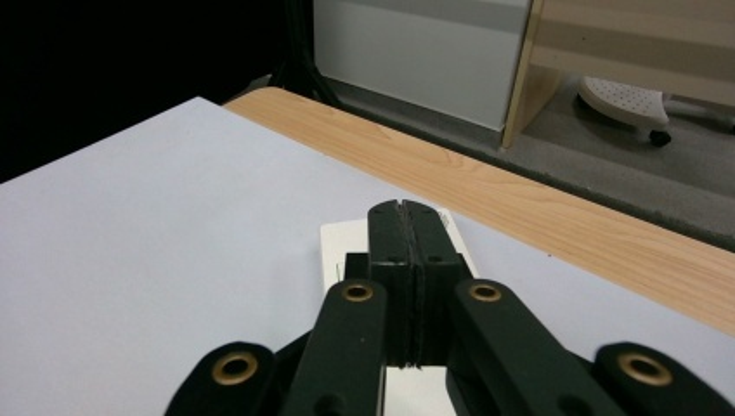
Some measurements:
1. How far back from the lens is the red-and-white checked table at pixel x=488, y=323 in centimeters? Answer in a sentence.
I don't see any red-and-white checked table in this image.
